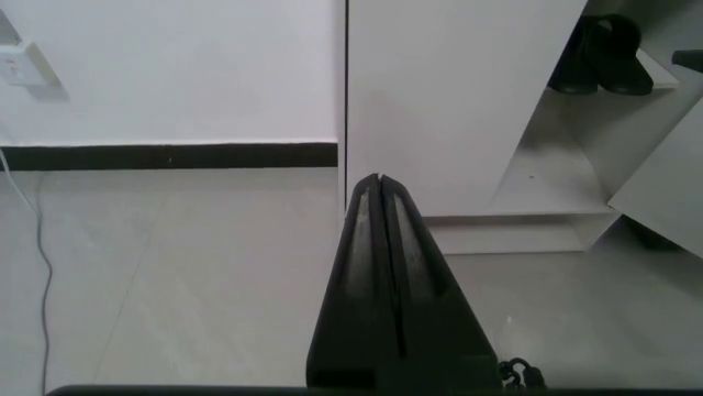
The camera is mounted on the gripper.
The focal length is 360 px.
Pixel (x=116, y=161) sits 29 inches from the camera.
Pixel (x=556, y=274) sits 26 inches from the camera.
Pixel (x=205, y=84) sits 25 inches from the camera.
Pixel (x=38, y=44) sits 23 inches from the camera.
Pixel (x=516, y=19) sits 13 inches from the camera.
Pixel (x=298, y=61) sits 24 inches from the camera.
